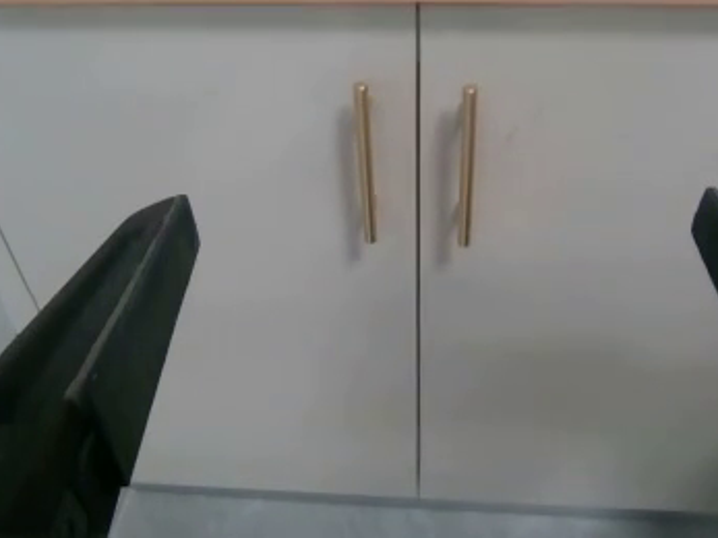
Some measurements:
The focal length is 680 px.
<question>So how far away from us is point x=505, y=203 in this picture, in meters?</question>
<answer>about 0.566 m</answer>
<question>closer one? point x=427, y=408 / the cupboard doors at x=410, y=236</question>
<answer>the cupboard doors at x=410, y=236</answer>
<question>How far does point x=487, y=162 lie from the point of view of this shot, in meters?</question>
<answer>about 0.540 m</answer>
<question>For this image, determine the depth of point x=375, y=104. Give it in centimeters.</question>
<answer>about 51.8 cm</answer>
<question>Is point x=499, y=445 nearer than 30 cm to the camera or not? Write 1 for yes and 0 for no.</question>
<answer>0</answer>
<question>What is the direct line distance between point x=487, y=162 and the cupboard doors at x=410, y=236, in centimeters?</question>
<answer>about 10.1 cm</answer>
